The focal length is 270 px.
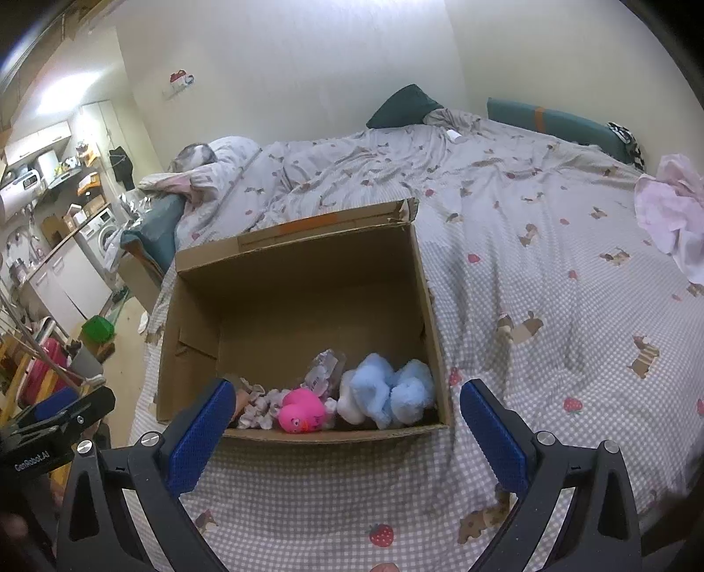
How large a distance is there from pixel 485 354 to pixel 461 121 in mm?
1443

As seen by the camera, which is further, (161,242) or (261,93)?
(261,93)

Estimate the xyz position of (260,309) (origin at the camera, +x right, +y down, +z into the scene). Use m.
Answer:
(-0.125, 0.006, 0.363)

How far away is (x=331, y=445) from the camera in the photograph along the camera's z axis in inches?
9.63

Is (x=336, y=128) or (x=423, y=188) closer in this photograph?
(x=423, y=188)

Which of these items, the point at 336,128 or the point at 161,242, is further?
the point at 336,128

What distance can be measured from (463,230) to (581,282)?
0.22 meters

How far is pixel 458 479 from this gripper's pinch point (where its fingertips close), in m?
0.15

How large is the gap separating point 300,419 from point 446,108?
1.72 metres

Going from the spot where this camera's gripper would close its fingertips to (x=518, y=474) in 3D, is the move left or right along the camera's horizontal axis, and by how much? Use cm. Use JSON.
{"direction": "right", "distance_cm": 4.7}

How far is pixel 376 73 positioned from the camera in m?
1.17

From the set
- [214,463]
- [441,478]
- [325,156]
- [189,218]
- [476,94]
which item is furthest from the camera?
[476,94]

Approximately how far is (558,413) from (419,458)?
0.482 ft

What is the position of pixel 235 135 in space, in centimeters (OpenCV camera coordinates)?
(-71.7, -106.3, 134.1)

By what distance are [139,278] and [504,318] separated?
43.18 inches

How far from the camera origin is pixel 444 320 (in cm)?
32.6

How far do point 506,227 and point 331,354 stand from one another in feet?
1.28

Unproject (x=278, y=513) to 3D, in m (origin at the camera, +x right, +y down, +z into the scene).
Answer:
(-0.072, 0.208, 0.205)

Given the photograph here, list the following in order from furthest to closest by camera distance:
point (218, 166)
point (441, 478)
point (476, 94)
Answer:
point (476, 94), point (218, 166), point (441, 478)

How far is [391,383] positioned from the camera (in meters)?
0.23

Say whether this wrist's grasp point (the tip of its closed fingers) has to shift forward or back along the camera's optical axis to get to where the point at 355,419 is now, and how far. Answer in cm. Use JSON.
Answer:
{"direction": "forward", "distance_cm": 10.7}

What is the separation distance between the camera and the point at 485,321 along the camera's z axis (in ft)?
1.00

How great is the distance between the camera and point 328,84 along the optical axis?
120.5cm

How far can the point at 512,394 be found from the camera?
22.7cm

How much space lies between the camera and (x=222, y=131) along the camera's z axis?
1.31m

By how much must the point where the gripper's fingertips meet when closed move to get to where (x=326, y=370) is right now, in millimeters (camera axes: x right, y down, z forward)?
(-25, 31, 146)

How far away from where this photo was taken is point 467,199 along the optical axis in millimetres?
545
